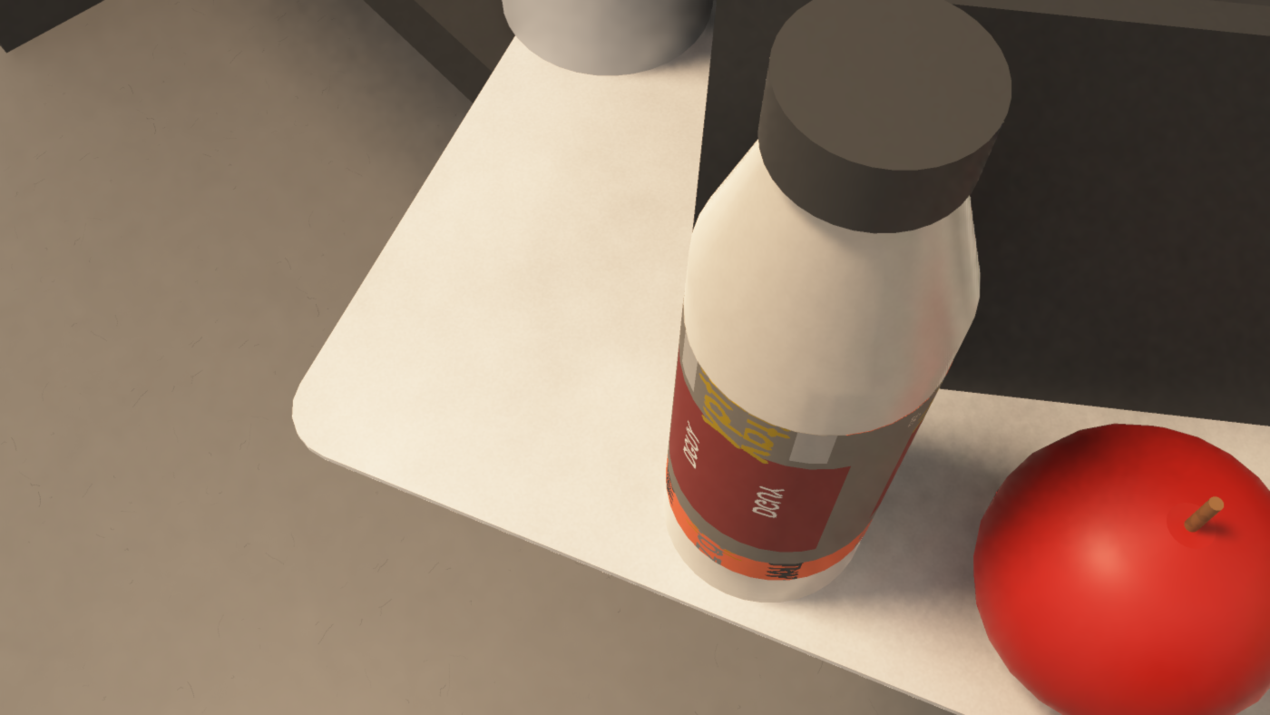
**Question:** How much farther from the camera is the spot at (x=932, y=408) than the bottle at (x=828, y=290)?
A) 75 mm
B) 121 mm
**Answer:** B

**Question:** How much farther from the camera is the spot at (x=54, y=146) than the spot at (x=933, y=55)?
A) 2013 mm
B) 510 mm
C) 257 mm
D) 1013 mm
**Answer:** D

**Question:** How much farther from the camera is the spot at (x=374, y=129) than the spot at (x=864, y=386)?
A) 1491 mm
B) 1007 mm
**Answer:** B

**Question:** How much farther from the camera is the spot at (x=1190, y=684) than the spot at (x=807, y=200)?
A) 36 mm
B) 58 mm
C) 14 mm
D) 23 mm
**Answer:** B

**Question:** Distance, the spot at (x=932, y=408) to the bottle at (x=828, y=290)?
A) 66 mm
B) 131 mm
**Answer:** B

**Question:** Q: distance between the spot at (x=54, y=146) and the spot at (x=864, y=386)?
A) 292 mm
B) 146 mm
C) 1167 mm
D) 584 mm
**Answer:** C

